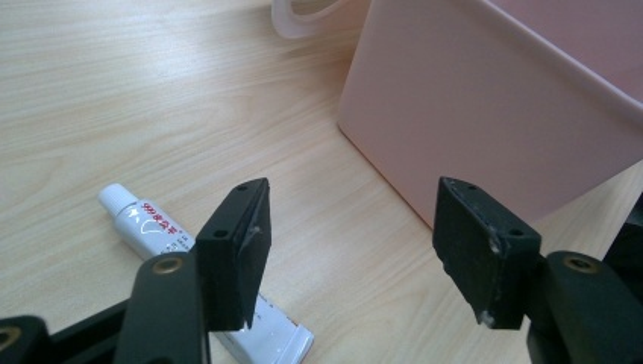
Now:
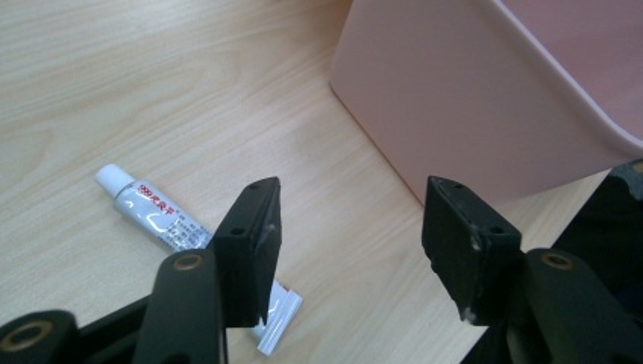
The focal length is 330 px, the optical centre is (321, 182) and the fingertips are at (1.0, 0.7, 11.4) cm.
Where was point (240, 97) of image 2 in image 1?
[250, 134]
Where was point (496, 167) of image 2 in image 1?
[515, 176]
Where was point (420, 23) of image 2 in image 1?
[423, 43]
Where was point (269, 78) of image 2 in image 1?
[279, 118]
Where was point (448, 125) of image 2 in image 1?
[458, 140]
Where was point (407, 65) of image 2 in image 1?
[413, 87]
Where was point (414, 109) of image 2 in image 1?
[423, 131]
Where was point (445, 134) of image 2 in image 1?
[456, 150]
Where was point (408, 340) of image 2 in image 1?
out of view
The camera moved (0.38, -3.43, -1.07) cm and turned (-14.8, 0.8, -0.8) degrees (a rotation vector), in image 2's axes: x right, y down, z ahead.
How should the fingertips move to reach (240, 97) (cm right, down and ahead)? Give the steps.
Match in image 1: (250, 134)
Lens distortion: small
Without the rotation = (250, 134) rotated by (14.8, -0.8, 0.8) degrees = (241, 40)
Shift in y = 40 − 97 = -57 px
Pixels from centre = 40 − 182 = -142 px
Depth = (focal length × move down − pixels from centre × move ahead) / shift = (330 × (-3.43) − (-142) × (-1.07)) / (-57) = (-1131.9 − 151.94) / (-57) = -1283.84 / (-57) = 22.5 cm
Right of the camera = (x − centre x) × depth / focal length = (240 − 321) × 22.5 / 330 = -5.5 cm
Down from the camera = (y − centre y) × depth / focal length = (97 − 182) × 22.5 / 330 = -5.8 cm
From the fingertips = (right, down, depth) − fingertips = (-5.5, -5.8, 22.5) − (1.0, 0.7, 11.4) = (-6.5, -6.5, 11.1) cm
Would the fingertips close on that exact spot? no
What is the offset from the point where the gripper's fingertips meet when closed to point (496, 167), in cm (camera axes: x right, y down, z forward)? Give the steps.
Match in image 1: (515, 176)
Lens distortion: small
Without the rotation = (515, 176) rotated by (14.8, -0.8, 0.8) degrees = (517, 92)
Shift in y = 92 − 167 = -75 px
Pixels from centre = 92 − 182 = -90 px
Depth = (focal length × move down − pixels from centre × move ahead) / shift = (330 × (-3.43) − (-90) × (-1.07)) / (-75) = (-1131.9 − 96.3) / (-75) = -1228.2 / (-75) = 16.4 cm
Right of the camera = (x − centre x) × depth / focal length = (496 − 321) × 16.4 / 330 = 8.7 cm
Down from the camera = (y − centre y) × depth / focal length = (167 − 182) × 16.4 / 330 = -0.7 cm
From the fingertips = (right, down, depth) − fingertips = (8.7, -0.7, 16.4) − (1.0, 0.7, 11.4) = (7.7, -1.4, 5.0) cm
Would the fingertips close on that exact spot? no
